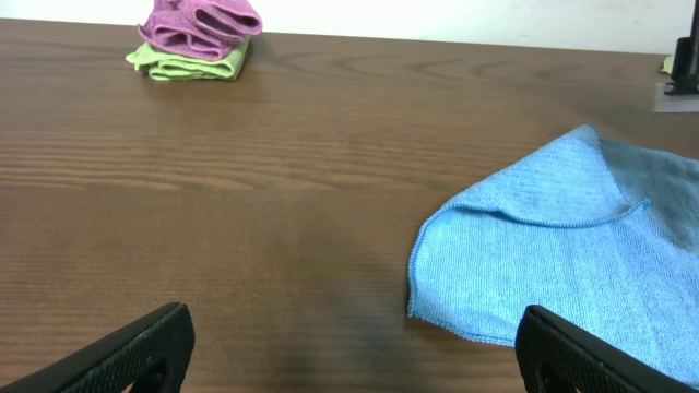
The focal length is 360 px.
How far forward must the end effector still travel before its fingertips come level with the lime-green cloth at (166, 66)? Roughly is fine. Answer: 37 cm.
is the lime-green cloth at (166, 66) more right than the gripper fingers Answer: No.
